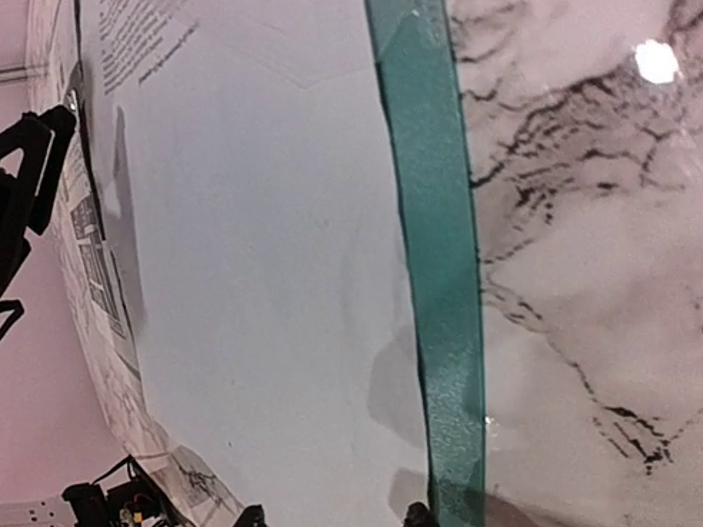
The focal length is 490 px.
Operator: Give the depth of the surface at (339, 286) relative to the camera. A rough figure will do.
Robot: Depth: 110 millimetres.
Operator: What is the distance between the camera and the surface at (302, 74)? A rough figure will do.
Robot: Its depth is about 103 millimetres.
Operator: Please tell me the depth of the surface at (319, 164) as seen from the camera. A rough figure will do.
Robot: Roughly 106 millimetres from the viewpoint.
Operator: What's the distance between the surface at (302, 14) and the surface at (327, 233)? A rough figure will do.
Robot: Best guess: 50 millimetres.
